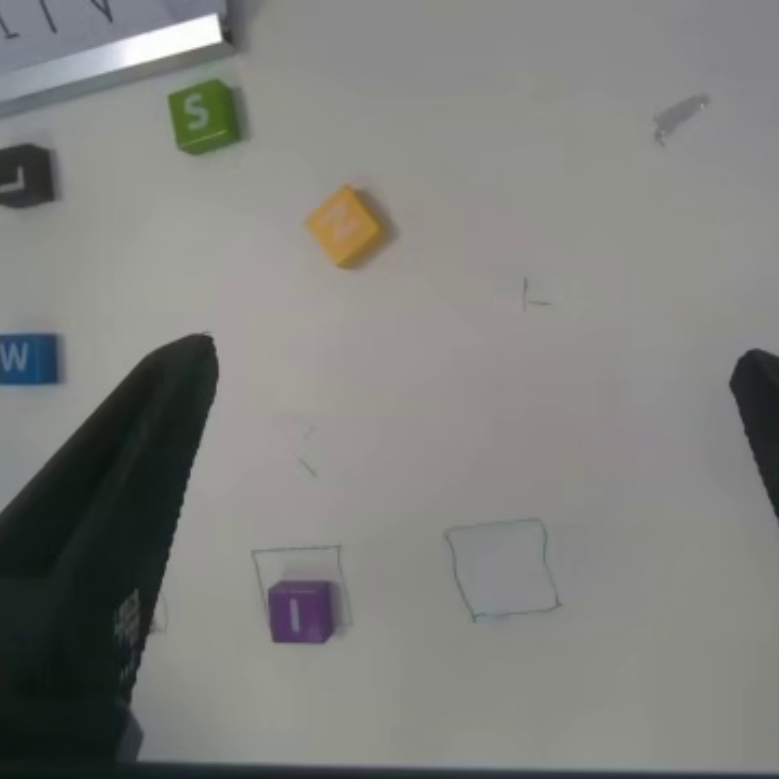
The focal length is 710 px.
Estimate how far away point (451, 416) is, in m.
0.359
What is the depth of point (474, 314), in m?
0.353
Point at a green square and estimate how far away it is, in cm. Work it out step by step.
Location: (200, 104)
Opposite edges: (198, 85), (211, 151)
Apparent size = √((211 - 198)² + (151 - 85)²) = 67 px
Real size ≈ 3.3 cm
Distance from the camera = focal length × real size / apparent size = 710 × 3.3 / 67 = 35.0 cm
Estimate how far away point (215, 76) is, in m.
0.376
